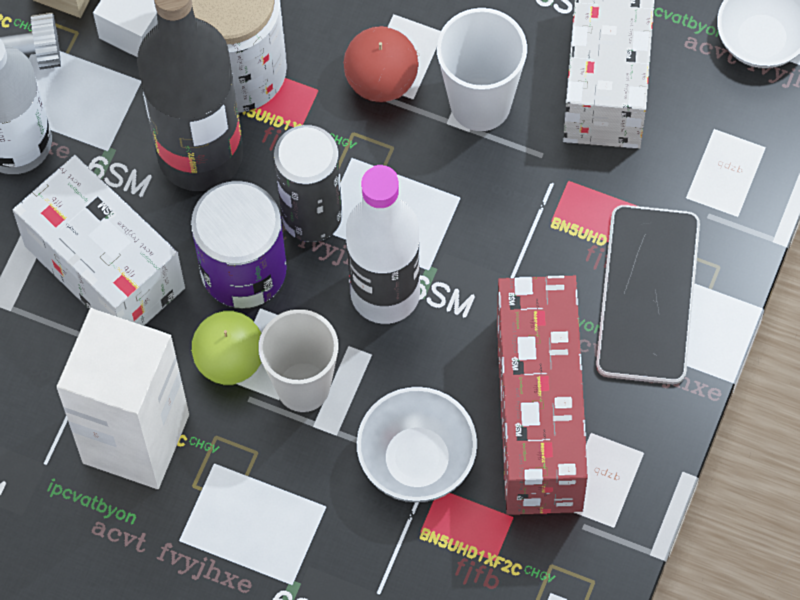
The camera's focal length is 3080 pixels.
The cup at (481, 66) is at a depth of 2.71 meters.
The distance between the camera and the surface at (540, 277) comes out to 2.56 meters.
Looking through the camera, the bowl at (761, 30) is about 2.74 meters away.
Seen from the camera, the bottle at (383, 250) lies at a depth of 2.51 meters.
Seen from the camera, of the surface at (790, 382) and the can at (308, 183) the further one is the surface at (790, 382).
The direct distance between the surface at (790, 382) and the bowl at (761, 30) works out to 0.83 meters.
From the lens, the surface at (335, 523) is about 2.58 meters away.
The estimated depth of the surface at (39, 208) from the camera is 2.60 meters.
